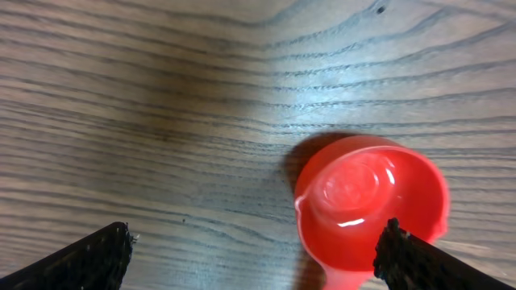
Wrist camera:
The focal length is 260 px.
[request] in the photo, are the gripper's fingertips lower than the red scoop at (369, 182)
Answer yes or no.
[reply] Yes.
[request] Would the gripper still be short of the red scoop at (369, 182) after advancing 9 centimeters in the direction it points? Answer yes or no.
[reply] No.
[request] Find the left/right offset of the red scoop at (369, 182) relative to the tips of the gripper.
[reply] Looks like 58 millimeters right.
